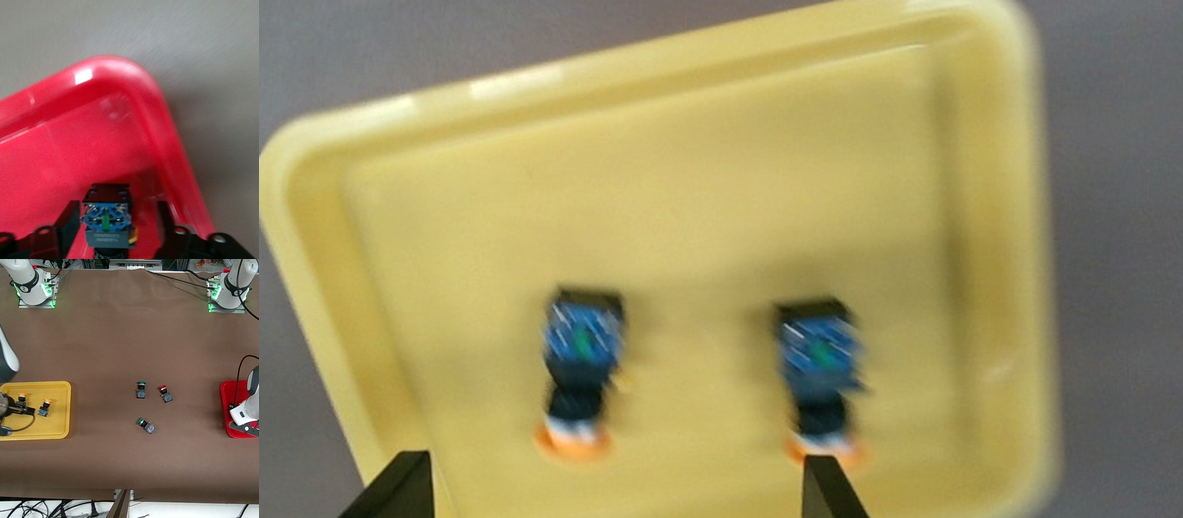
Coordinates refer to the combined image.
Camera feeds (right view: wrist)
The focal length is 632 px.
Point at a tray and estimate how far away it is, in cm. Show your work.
Pixel: (663, 171)
Edges: (326, 385), (1051, 240)
Span in pixels = √((1051 - 326)² + (385 - 240)²) = 739 px
Physical span ≈ 35.6 cm
Depth = focal length × physical span / span in pixels = 632 × 35.6 / 739 = 30.4 cm
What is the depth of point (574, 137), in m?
0.292
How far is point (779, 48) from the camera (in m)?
0.264
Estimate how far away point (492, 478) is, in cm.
34.2
